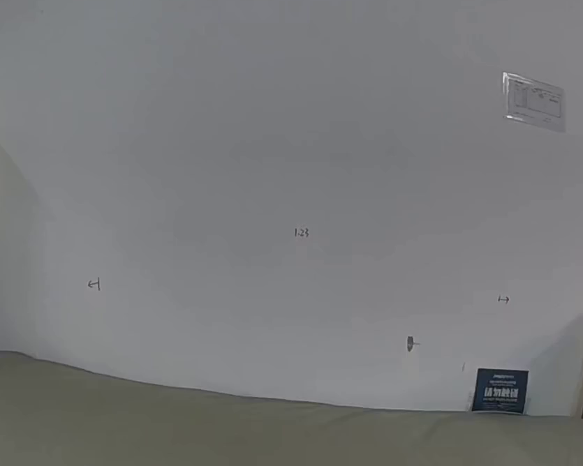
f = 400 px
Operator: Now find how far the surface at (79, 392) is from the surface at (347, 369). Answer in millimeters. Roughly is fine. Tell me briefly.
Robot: roughly 752 mm
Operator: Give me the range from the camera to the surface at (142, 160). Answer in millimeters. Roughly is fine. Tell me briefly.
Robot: Around 1175 mm.
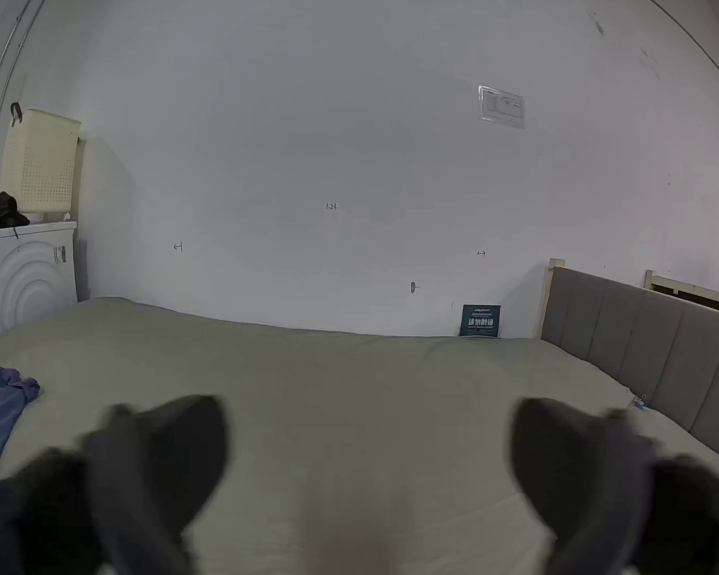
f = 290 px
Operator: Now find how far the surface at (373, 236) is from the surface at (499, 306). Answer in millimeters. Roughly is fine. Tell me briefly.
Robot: roughly 617 mm
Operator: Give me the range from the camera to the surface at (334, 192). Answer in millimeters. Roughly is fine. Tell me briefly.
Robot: Around 1051 mm.
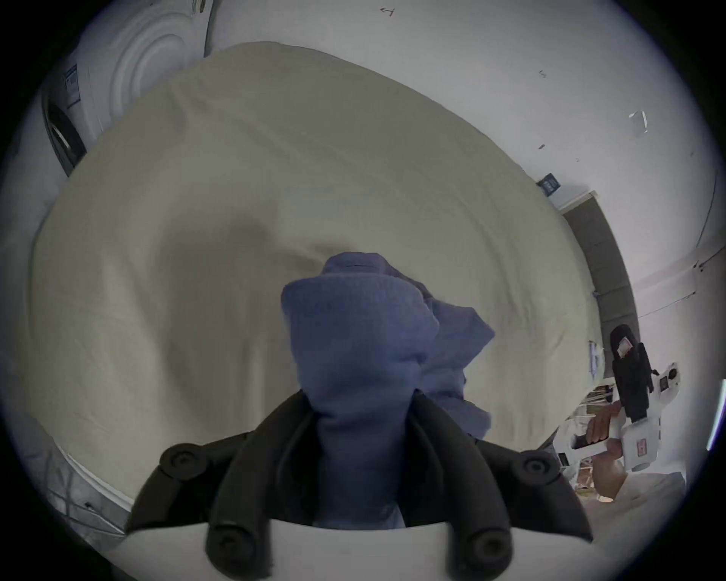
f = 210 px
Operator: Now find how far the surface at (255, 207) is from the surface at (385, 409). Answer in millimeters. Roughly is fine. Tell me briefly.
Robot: roughly 203 mm
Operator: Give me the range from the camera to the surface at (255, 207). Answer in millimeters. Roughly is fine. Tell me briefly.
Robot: Around 184 mm.
